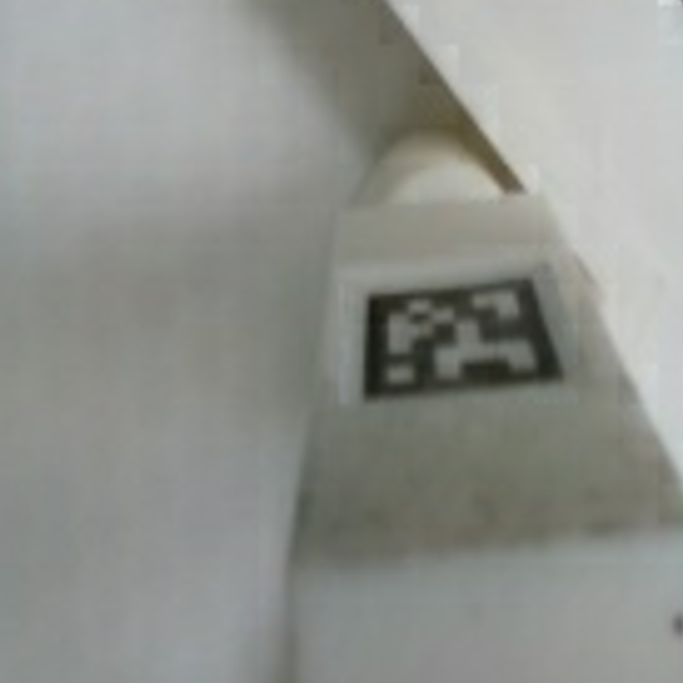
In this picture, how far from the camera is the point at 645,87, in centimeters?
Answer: That's 12.0 centimeters.
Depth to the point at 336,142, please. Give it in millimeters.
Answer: 149 millimeters, roughly.
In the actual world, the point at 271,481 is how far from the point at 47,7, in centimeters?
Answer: 6.2 centimeters or so.
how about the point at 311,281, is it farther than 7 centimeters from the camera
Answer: Yes
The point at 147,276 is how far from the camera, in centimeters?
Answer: 15.3 centimeters.
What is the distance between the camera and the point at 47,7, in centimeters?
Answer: The camera is 14.7 centimeters from the point at 47,7.
